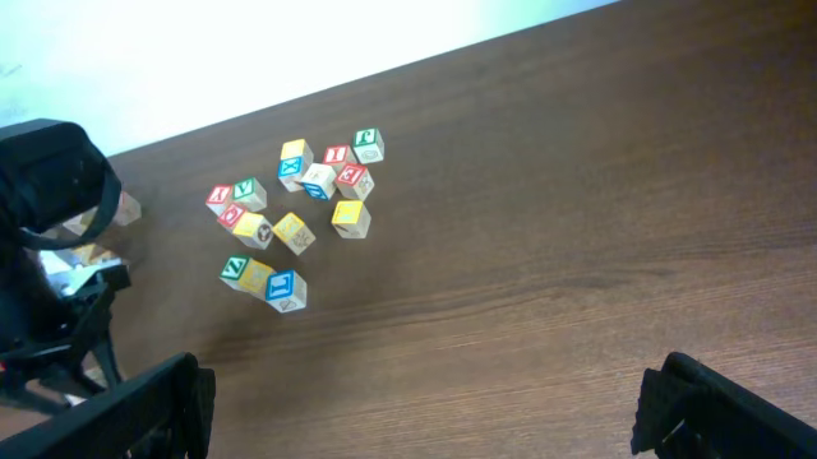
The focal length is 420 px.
Question: the blue-faced cube located at (285,284), width
Use m.
Answer: A gripper closing on the blue-faced cube located at (285,284) needs an opening of about 0.040 m.

